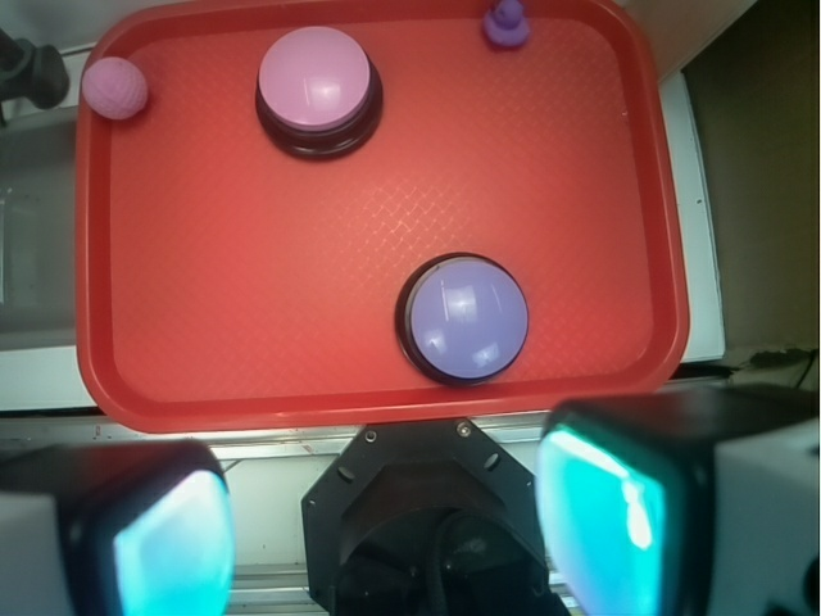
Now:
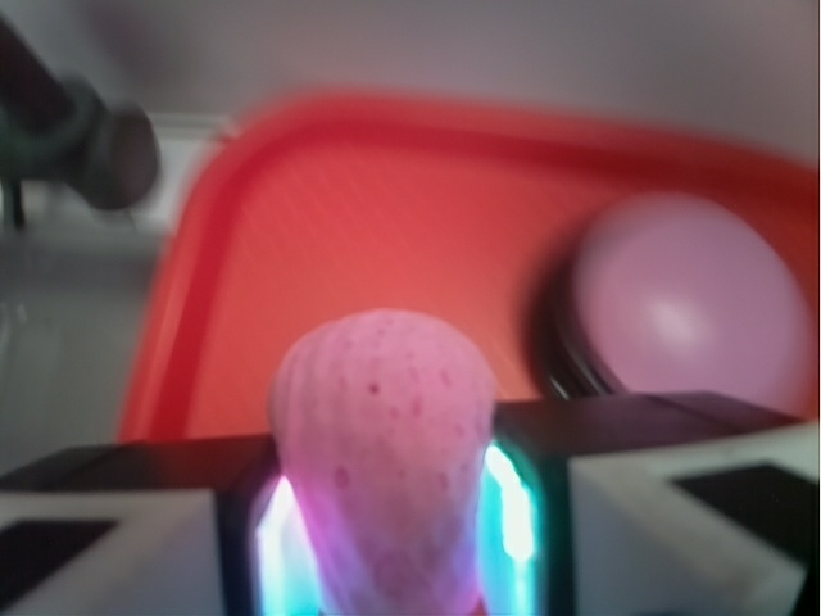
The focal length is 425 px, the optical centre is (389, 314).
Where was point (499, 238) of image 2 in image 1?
[258, 58]
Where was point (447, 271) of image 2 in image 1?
[232, 81]
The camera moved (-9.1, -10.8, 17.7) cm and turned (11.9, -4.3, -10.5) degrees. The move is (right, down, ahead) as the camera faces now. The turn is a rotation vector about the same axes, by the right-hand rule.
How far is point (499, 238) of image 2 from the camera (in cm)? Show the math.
Match in image 1: (258, 58)
Lens distortion: too large to triangulate
Depth by eye ≈ 17.9 cm
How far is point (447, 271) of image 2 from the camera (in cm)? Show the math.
Match in image 1: (232, 81)
Lens distortion: small
Corrected for the turn = (232, 81) rotated by (-11.9, 4.3, 10.5) degrees = (312, 170)
Parallax in x = 312 - 447 = -135 px
Pixels from centre = 312 - 389 = -77 px
Depth = (focal length × move right - pixels from centre × move ahead) / parallax = (425 × (-9.1) - (-77) × 17.7) / (-135) = (-3867.5 - (-1362.9)) / (-135) = -2504.6 / (-135) = 18.6 cm
